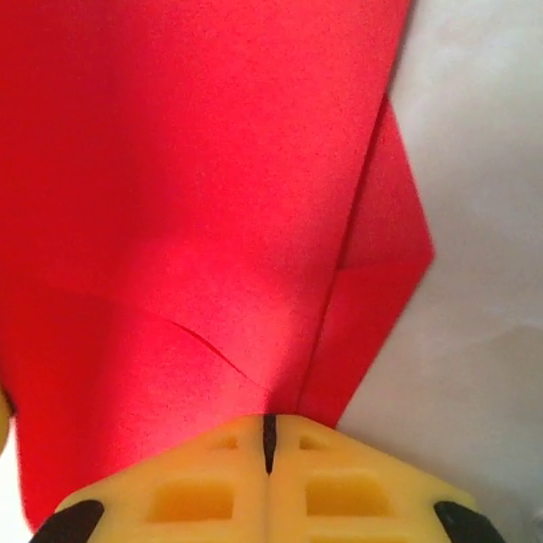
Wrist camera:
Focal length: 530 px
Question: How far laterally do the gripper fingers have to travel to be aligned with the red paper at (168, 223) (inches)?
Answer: 0.7in left.

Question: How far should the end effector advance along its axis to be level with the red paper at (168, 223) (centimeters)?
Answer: Around 1.8cm.

